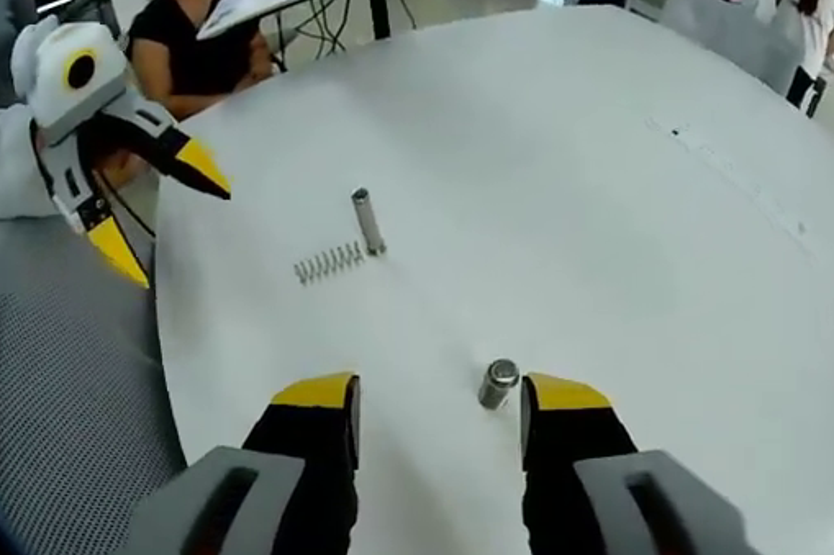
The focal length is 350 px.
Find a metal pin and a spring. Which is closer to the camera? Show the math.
Metal pin: at (503, 374), depth ≈ 14.6 cm
Spring: at (343, 257), depth ≈ 26.0 cm
Depths: 14.6 < 26.0
Answer: metal pin
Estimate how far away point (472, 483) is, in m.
0.151
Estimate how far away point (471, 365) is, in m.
0.199
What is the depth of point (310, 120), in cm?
40.3
